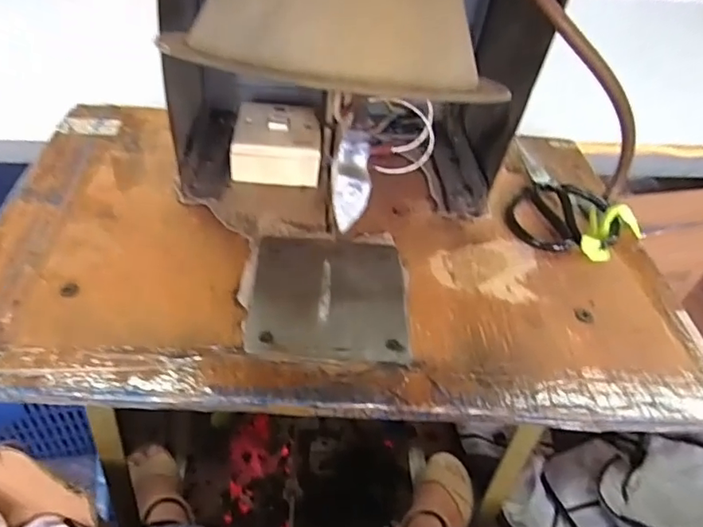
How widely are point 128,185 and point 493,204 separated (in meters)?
0.371

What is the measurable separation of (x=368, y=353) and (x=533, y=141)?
415mm

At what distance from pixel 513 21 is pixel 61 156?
46.7 cm

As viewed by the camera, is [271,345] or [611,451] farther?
[611,451]

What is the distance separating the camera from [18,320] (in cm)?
40.1

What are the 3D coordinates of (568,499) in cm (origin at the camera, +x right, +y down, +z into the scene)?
(41.1, 44.8, 106.6)

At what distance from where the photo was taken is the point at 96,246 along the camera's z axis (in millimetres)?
467

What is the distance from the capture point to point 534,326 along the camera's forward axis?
46.0 centimetres

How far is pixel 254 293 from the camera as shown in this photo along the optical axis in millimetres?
445

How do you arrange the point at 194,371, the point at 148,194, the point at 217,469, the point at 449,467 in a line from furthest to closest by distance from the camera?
the point at 217,469, the point at 449,467, the point at 148,194, the point at 194,371

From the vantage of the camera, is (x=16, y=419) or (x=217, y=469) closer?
(x=16, y=419)

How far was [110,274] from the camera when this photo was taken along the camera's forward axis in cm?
44.7

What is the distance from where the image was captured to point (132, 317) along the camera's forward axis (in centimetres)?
41.9

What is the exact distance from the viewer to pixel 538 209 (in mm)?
571

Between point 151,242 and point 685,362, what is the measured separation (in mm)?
452

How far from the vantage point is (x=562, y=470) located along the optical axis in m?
1.106

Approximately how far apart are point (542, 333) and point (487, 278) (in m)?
0.069

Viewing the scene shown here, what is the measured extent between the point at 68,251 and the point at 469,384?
1.136 ft

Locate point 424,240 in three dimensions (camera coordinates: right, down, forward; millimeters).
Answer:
(69, -22, 527)

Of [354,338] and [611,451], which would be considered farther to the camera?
[611,451]

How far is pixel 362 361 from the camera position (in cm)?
40.9

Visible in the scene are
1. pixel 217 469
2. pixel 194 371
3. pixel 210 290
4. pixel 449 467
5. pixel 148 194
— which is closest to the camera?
pixel 194 371

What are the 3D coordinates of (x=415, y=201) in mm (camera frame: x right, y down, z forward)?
(65, -63, 565)
